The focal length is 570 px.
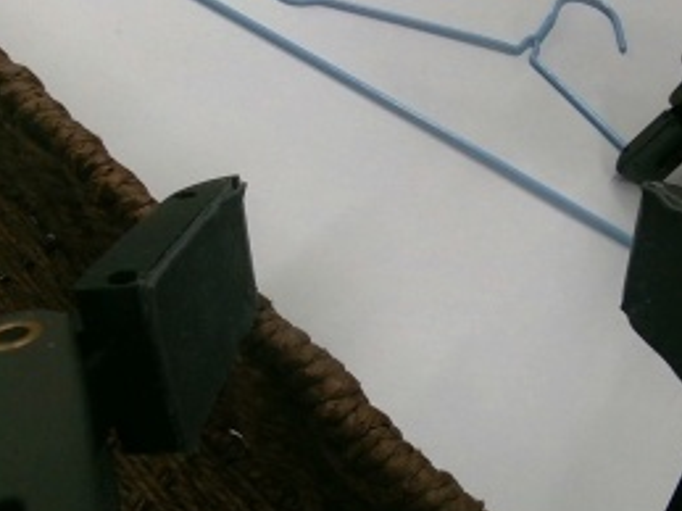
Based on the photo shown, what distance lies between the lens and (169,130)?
11.39 inches

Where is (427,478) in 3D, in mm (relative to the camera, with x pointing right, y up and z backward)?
(15, -38, -96)

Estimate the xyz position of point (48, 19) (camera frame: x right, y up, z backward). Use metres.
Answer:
(-0.150, 0.122, -0.319)

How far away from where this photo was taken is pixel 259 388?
12.9 centimetres

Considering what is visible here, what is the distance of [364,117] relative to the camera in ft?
1.023

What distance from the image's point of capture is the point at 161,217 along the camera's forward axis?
0.318ft

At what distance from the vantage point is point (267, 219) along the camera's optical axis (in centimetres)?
26.8

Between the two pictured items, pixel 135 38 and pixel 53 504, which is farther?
pixel 135 38

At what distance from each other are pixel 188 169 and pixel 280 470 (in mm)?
158

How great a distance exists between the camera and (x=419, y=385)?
234mm

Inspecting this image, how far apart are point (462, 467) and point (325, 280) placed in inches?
3.83

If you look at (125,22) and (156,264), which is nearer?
(156,264)

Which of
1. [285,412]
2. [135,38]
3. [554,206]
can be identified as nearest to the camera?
[285,412]

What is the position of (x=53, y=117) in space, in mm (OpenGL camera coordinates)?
(-61, 30, -132)

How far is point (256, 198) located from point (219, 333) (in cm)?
18.1

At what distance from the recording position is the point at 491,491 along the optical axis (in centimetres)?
21.3

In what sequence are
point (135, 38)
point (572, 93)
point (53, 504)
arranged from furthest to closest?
point (572, 93)
point (135, 38)
point (53, 504)

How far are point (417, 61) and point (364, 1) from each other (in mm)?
60

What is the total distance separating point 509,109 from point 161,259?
291mm

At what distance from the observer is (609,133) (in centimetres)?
33.2

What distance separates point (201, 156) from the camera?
0.929 ft

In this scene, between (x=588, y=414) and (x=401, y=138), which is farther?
(x=401, y=138)

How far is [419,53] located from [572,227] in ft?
0.464
